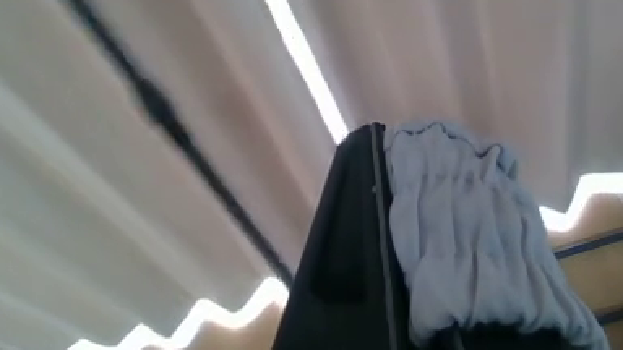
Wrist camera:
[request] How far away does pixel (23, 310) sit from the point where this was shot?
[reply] 1211 mm
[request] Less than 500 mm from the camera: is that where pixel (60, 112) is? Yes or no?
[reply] no
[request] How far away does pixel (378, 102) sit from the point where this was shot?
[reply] 882 mm
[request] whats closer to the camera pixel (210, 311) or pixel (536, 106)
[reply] pixel (536, 106)
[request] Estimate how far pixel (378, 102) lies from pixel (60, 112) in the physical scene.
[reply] 486 mm
